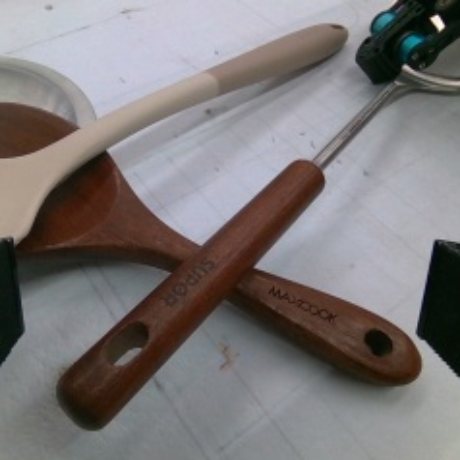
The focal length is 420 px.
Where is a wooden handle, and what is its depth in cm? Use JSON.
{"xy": [99, 383], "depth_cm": 11.8}
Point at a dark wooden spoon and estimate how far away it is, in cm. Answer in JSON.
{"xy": [97, 225], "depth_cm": 16.0}
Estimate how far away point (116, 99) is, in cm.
23.9
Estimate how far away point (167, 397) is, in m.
0.147
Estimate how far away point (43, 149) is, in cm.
17.0
